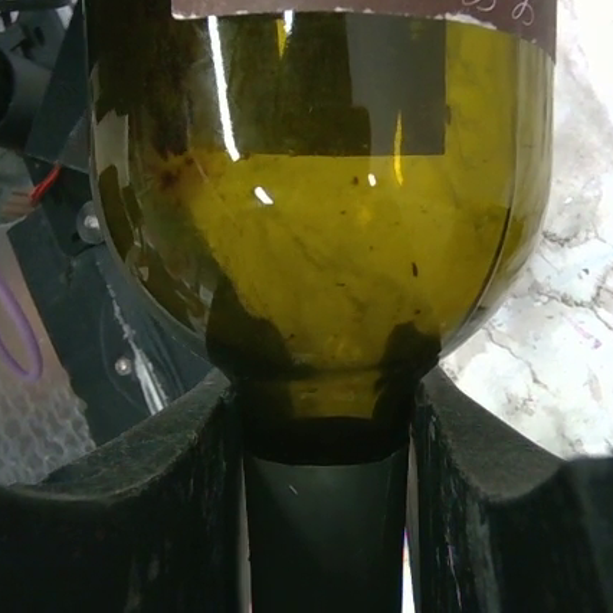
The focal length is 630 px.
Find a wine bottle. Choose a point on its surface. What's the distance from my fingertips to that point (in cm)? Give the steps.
Where the fingertips would meet: at (336, 350), depth ≈ 14.9 cm
Wine bottle: at (323, 62), depth ≈ 7.7 cm
Forward = object depth - fingertip depth = 7.7 - 14.9 = -7.2 cm
Right of the fingertips ≈ 0.1 cm
Down from the fingertips ≈ -4.5 cm
Distance = √(forward² + right² + down²) = √((-7.2)² + 0.1² + (-4.5)²) = 8.5 cm
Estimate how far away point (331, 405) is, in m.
0.102
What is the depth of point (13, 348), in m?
0.453
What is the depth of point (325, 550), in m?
0.108
